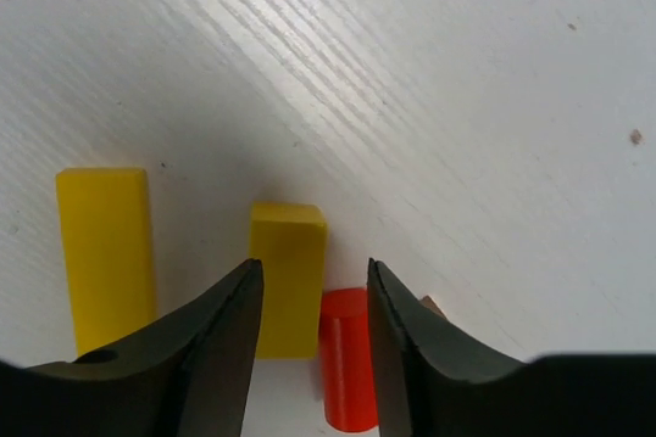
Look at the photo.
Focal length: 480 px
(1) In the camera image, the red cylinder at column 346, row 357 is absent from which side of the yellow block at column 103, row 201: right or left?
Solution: left
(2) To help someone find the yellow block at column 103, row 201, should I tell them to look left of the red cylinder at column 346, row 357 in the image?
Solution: yes
